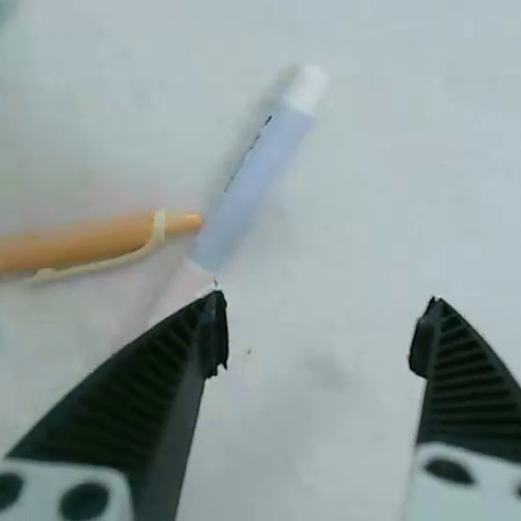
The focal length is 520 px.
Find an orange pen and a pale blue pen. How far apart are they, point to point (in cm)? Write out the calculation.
Orange pen: pixel (93, 243), depth ~ 18.8 cm
Pale blue pen: pixel (228, 224), depth ~ 19.3 cm
Offset across the image ~ 4.8 cm
Depth offset = 19.3 - 18.8 = 0.5 cm
Distance = sqrt(offset across the image**2 + depth offset**2) = sqrt(4.8**2 + 0.5**2) = 4.8 cm
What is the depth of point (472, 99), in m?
0.189
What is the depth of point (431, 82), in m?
0.188
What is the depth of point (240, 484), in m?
0.207
